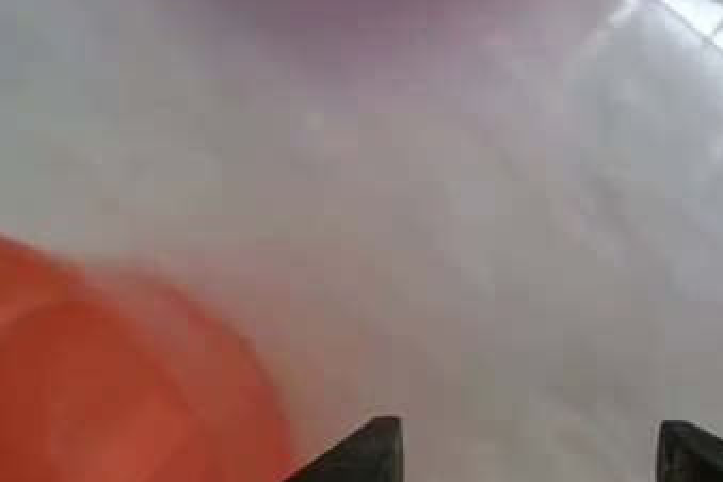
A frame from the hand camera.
How far is the red bowl at (37, 412) displaced sideways from the gripper fingers (centimetres)? Leave out the unit. Count left as positive.

+12.2

how far is the red bowl at (37, 412) in front of gripper along the direction its pointing
I need it in centimetres. Leave out the unit.

6.4

